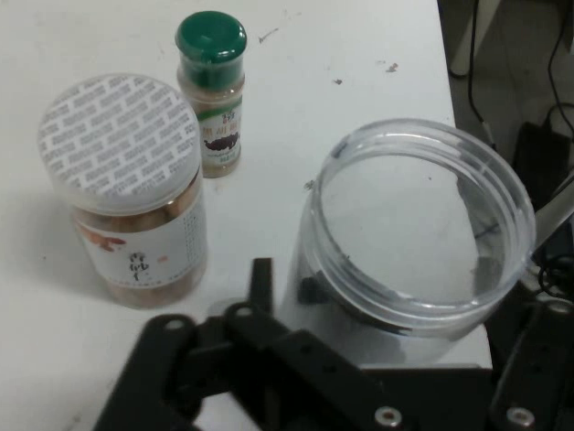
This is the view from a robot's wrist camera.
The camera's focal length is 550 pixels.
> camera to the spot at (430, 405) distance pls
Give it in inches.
4 inches
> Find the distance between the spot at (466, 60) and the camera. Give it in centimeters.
114 centimeters
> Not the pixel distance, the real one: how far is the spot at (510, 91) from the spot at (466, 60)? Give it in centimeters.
12 centimeters
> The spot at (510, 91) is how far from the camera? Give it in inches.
46 inches
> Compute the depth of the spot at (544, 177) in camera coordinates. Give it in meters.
1.03 meters
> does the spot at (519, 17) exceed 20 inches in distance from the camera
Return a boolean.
true
